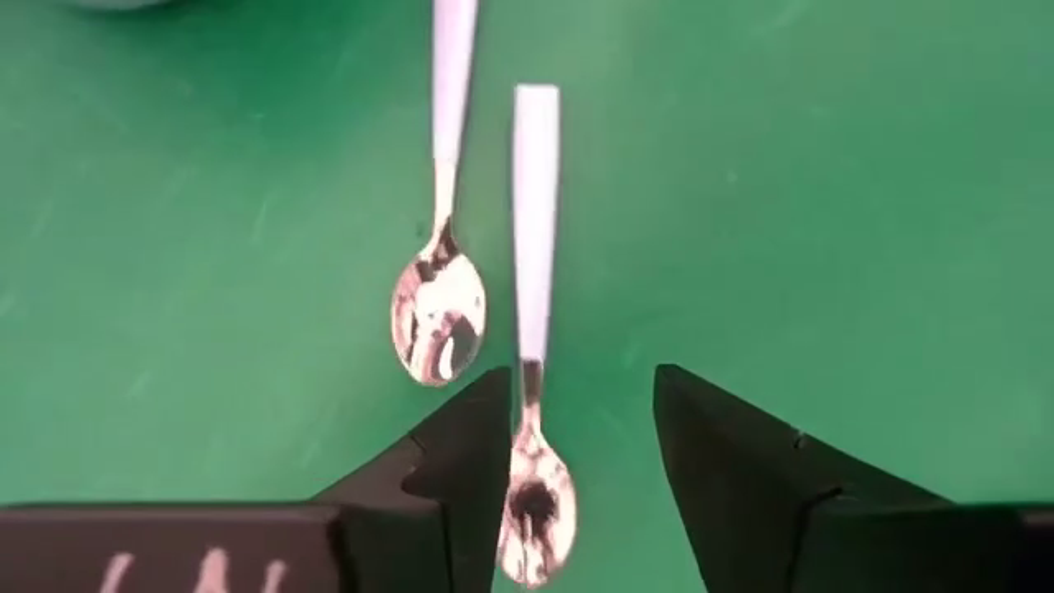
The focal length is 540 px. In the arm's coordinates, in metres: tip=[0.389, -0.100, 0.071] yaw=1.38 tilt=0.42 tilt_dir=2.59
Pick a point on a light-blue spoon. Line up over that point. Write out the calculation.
Light-blue spoon: pixel (534, 297)
Spot straight below the gripper: (531, 368)
Offset right in the picture ≈ 0.001 m
Offset up in the picture ≈ 0.023 m
Picture right, in the arm's axes = (cos(yaw), sin(yaw)) = (cos(1.38), sin(1.38)) = (0.190, 0.982)
Picture up, in the arm's axes = (-sin(yaw), cos(yaw)) = (-0.982, 0.190)
Move = offset right · picture right + offset up · picture up = 0.001 · (0.190, 0.982) + 0.023 · (-0.982, 0.190) = (-0.022, 0.005) m
New position = tip + move = (0.389, -0.100) + (-0.022, 0.005) = (0.367, -0.095) m
Length of the move = √((-0.022)² + 0.005²) = 0.023 m
Already lined up (within 0.02 m)? 0.023 ≥ 0.02, so no
